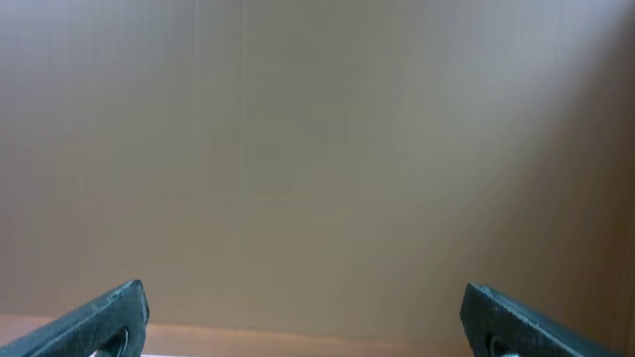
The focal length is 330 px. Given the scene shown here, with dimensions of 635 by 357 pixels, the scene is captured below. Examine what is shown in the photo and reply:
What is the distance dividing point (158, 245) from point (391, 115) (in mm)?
519

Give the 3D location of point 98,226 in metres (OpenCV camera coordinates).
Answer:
(-0.445, 0.098, 0.660)

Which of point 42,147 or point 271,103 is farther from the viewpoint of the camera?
point 42,147

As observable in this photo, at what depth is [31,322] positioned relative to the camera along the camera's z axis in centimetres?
68.1

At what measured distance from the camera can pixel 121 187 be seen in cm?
64.7

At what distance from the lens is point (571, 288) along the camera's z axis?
23.73 inches

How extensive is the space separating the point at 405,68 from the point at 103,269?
2.341ft

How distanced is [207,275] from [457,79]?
59.9 cm

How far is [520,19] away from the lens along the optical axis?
0.557 metres

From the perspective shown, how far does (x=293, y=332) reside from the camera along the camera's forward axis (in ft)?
2.144

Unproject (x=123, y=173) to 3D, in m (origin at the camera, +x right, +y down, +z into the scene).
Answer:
(-0.385, -0.009, 0.644)

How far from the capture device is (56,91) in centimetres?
63.4

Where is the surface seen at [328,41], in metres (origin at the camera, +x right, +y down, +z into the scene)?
(0.019, -0.246, 0.586)

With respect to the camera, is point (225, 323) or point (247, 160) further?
point (225, 323)

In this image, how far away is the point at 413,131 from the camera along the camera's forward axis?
594mm

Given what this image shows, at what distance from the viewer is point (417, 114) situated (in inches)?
23.21

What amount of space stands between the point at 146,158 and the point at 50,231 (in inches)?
10.53

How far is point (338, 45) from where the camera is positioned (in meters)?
0.586

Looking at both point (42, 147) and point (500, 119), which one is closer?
point (500, 119)

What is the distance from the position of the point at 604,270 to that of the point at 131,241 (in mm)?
896

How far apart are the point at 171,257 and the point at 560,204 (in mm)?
738
